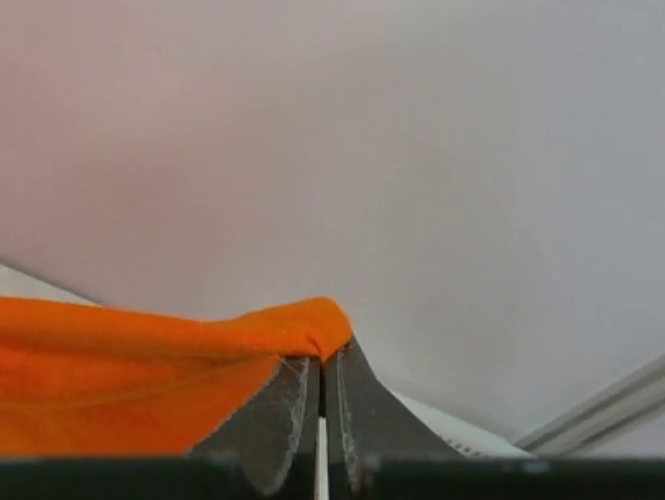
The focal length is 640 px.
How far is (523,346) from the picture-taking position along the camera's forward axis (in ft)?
1.816

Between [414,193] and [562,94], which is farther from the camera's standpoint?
[414,193]

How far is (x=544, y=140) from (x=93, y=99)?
314 millimetres

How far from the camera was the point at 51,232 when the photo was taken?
1.859 ft

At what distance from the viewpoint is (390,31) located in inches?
14.84

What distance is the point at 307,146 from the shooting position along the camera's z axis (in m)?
0.448

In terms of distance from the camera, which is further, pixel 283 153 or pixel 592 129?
pixel 283 153

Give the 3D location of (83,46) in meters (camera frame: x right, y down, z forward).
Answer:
(-0.167, -0.136, 0.423)

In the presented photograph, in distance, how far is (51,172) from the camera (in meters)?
0.514

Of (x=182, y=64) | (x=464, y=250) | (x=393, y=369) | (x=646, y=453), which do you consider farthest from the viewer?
(x=393, y=369)

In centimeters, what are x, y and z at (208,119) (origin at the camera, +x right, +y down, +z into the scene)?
(-8.7, -9.2, 44.8)

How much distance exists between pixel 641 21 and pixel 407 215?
0.198 m

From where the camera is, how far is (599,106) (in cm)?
38.3

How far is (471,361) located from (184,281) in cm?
27.3

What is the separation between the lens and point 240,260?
1.784 feet

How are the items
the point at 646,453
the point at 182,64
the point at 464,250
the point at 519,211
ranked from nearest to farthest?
the point at 182,64 < the point at 519,211 < the point at 464,250 < the point at 646,453

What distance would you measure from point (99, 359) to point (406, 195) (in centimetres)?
31.9

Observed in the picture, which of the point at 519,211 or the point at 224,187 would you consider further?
the point at 224,187

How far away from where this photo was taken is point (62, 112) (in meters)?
0.468

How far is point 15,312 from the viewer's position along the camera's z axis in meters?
0.175

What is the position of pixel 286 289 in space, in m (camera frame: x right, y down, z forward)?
(-0.041, 0.035, 0.561)

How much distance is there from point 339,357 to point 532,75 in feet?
1.019
